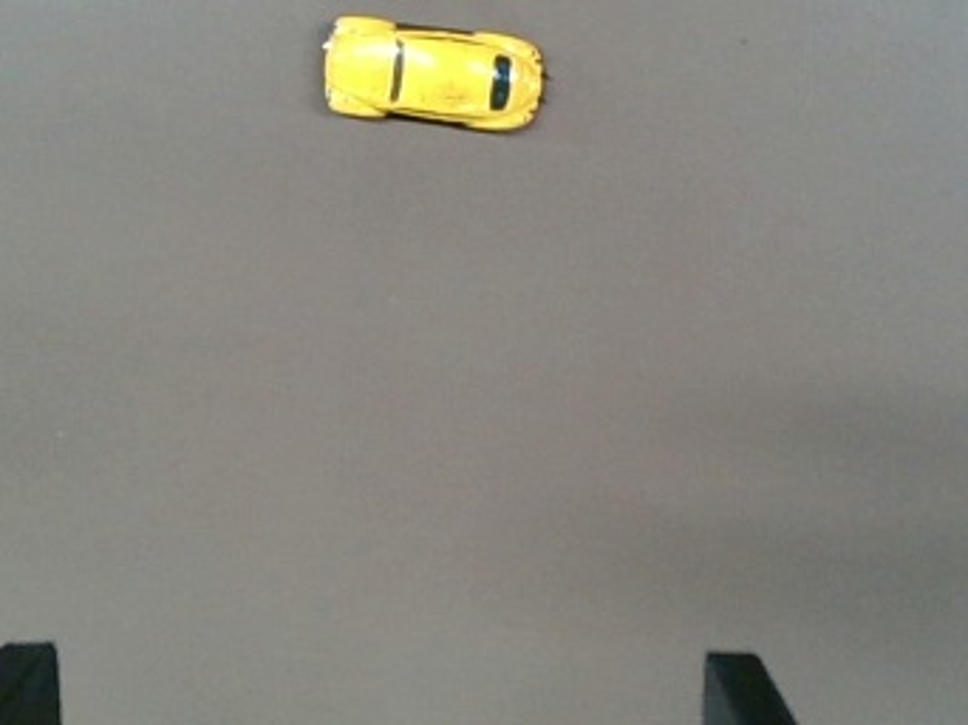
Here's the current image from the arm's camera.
Operator: How far is the car at (434, 77) beyond where the jaws currently end, along the gripper axis? A rough figure will do.
Robot: 369 mm
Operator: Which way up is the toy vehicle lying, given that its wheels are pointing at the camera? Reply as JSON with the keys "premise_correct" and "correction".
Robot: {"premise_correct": false, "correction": "The wheels are not pointing at the camera; the toy vehicle is upright and its roof is seen from above."}
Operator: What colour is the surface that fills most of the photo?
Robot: Greyish brown
Operator: If the end effector should aim straight at the car at (434, 77), what in-plane move is needed? A rough figure will do.
Robot: 1 mm right and 111 mm up
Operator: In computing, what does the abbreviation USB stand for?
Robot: Universal Serial Bus
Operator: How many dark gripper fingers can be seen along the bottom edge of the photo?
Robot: Two
